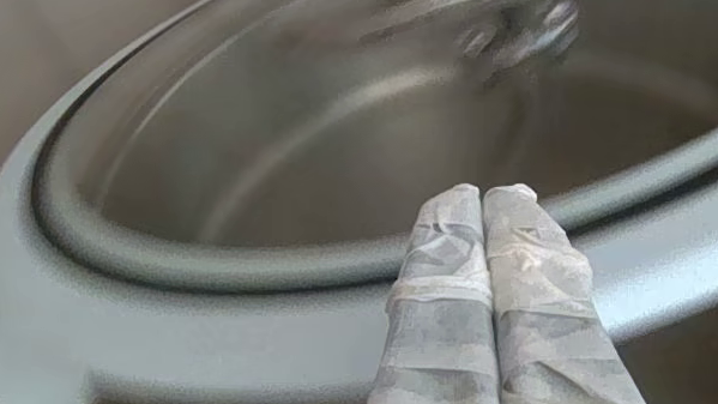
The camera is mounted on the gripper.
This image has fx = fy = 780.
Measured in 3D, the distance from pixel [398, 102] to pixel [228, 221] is 11.4 cm.
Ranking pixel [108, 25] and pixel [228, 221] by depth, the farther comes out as pixel [108, 25].
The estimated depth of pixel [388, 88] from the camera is 43.2 cm.
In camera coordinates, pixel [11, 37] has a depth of 44.4 cm.
